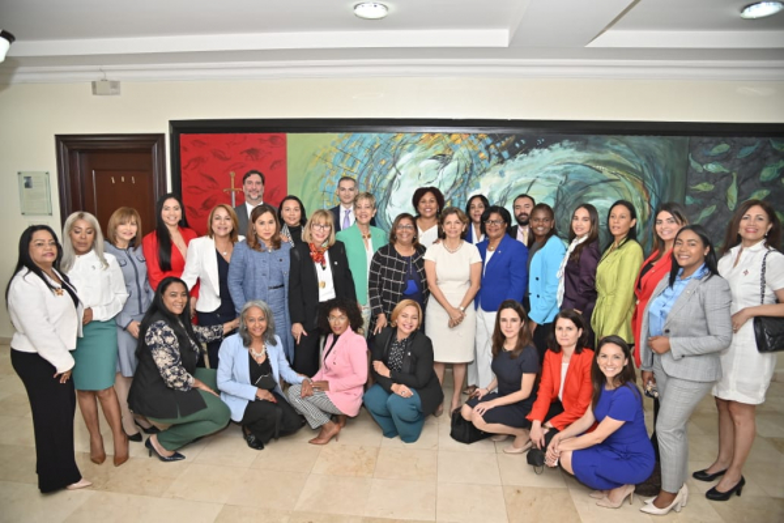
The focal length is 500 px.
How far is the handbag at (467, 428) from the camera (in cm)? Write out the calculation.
Endpoints: (454, 409), (486, 438)
Real size ≈ 28.2 cm
Size in the image = sqrt((486 - 454)^2 + (438 - 409)^2) = 43 px
Distance from the camera = focal length * real size / size in the image = 500 * 28.2 / 43 = 327.9 cm
